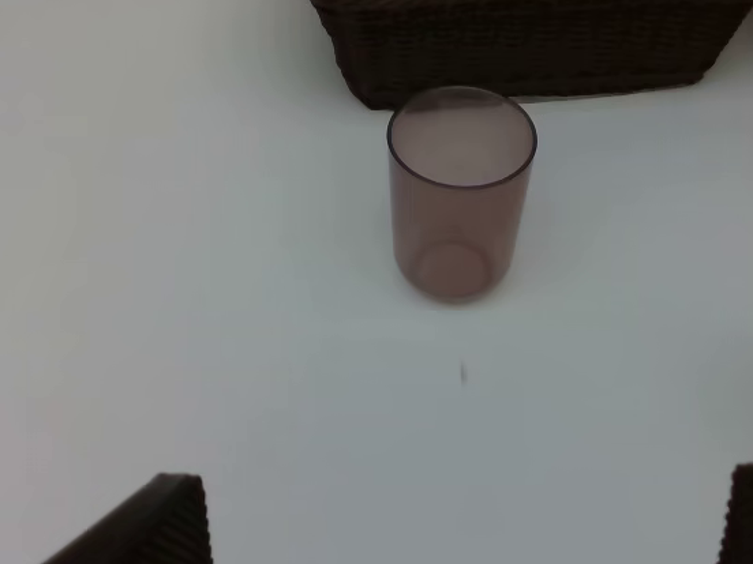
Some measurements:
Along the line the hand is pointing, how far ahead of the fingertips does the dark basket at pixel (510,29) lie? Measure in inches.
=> 15.5in.
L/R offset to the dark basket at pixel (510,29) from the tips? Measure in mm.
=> 37mm to the right.
